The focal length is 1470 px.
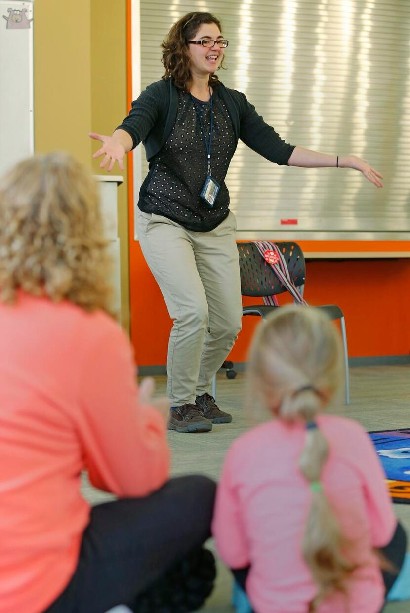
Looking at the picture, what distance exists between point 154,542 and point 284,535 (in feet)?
0.85

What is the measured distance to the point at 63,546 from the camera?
1.98 meters

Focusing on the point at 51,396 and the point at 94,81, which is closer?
the point at 51,396

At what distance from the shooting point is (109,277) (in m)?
2.11

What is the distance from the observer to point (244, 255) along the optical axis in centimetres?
779

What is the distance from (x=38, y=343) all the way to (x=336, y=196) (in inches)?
337

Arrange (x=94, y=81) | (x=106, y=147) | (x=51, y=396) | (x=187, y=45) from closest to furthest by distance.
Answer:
(x=51, y=396) → (x=106, y=147) → (x=187, y=45) → (x=94, y=81)

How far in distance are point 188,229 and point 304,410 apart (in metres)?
3.86

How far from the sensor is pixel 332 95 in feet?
33.5

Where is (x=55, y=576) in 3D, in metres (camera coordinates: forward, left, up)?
(1.98, 0.20, -0.36)

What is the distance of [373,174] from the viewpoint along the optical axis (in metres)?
5.93

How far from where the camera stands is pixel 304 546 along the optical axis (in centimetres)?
193

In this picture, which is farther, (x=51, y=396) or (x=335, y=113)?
(x=335, y=113)

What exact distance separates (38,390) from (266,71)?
826 centimetres

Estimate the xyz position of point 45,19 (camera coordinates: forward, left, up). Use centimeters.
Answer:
(769, 84, 151)

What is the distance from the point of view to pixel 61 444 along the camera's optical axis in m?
1.96

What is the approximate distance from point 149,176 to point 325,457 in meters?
3.96

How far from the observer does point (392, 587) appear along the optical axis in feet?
8.21

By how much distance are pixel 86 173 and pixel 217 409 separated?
13.7ft

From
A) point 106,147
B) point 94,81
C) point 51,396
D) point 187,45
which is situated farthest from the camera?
point 94,81

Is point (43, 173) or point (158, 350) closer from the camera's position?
point (43, 173)

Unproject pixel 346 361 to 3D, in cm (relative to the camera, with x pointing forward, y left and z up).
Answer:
(726, -70, -27)

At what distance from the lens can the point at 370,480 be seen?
211cm
